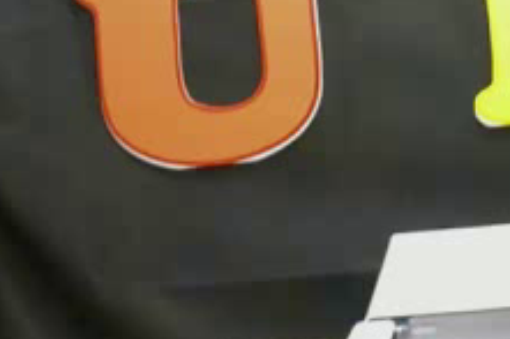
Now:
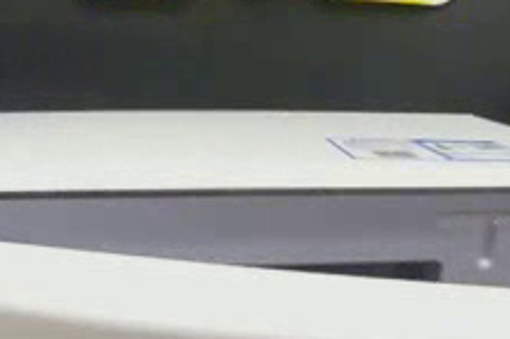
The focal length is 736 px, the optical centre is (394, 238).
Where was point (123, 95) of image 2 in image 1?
out of view
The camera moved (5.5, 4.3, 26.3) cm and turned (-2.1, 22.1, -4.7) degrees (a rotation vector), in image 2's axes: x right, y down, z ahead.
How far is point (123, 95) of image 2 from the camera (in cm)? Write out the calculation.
Match in image 1: out of view, so can't triangulate
Depth by eye ≈ 56.3 cm
